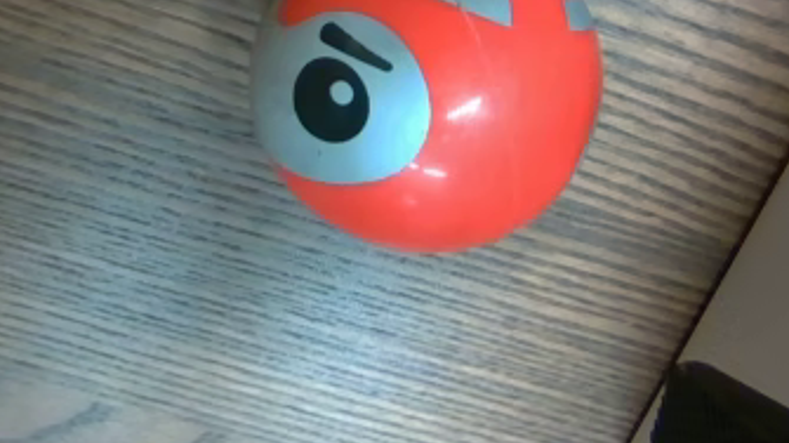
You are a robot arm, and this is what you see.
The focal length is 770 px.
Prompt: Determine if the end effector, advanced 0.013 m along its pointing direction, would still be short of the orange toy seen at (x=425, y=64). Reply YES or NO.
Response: YES.

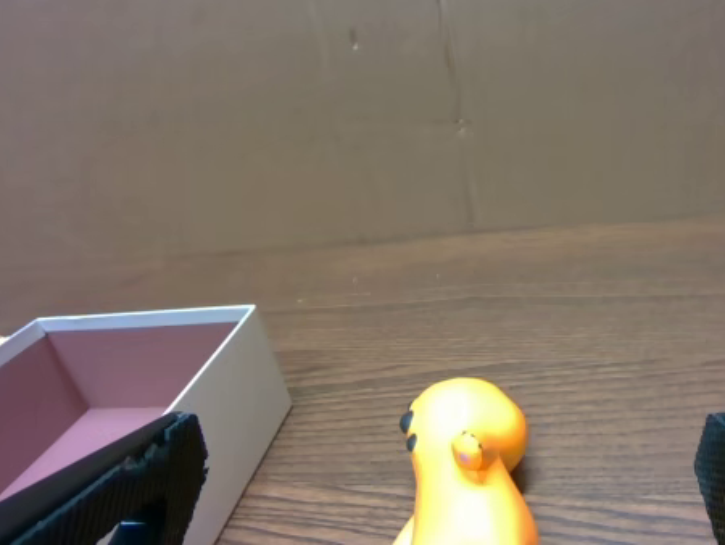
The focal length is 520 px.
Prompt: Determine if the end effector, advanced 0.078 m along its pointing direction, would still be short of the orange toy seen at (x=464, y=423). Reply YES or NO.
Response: YES.

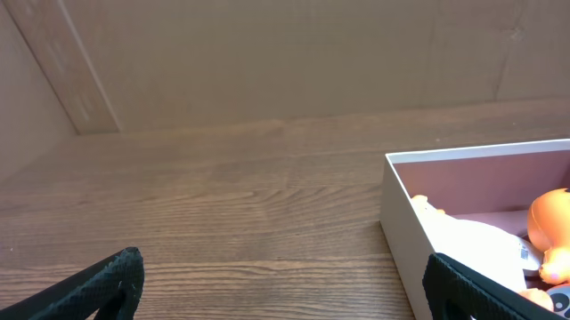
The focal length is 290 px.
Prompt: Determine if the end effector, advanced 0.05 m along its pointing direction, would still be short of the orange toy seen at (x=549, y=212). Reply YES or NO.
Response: YES.

